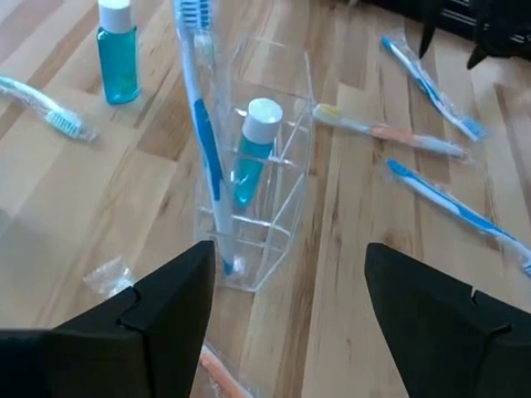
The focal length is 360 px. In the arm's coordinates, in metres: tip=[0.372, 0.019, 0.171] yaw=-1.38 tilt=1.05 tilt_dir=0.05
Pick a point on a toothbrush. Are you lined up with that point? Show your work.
Toothbrush: at (204, 123)
Where the gripper would land if it went straight down: (218, 378)
Error right in the picture ≈ -0.032 m
Error up in the picture ≈ 0.106 m
Picture right, in the arm's axes = (cos(yaw), sin(yaw)) = (cos(-1.38), sin(-1.38)) = (0.190, -0.982)
Picture up, in the arm's axes = (-sin(yaw), cos(yaw)) = (0.982, 0.190)
Move = error right × picture right + error up × picture up = -0.032 × (0.190, -0.982) + 0.106 × (0.982, 0.190) = (0.098, 0.052) m
Goal = tip + move = (0.372, 0.019) + (0.098, 0.052) = (0.470, 0.071) m
Distance to move = √(0.098² + 0.052²) = 0.111 m
Lined up (within 0.02 m)? 0.111 ≥ 0.02, so no
